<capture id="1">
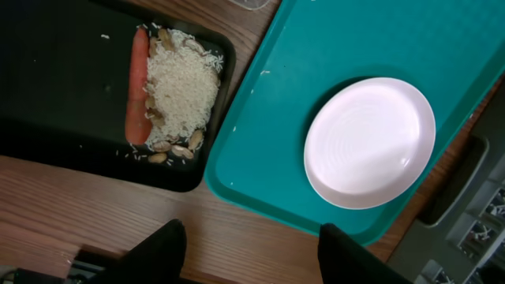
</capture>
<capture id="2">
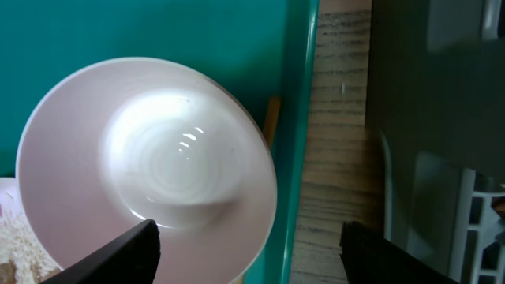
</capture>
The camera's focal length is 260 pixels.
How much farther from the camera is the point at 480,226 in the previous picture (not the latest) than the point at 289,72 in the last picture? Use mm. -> 198 millimetres
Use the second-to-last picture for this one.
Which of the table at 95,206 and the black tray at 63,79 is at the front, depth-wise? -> The black tray
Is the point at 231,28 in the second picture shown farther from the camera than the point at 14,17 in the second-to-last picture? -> No
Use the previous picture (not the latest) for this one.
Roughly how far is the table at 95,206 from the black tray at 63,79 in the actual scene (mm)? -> 166 millimetres
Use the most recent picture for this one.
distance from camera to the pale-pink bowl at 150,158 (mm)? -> 152 millimetres
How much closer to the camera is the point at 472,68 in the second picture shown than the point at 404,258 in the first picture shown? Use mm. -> 344 millimetres
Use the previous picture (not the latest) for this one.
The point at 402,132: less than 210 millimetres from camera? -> No
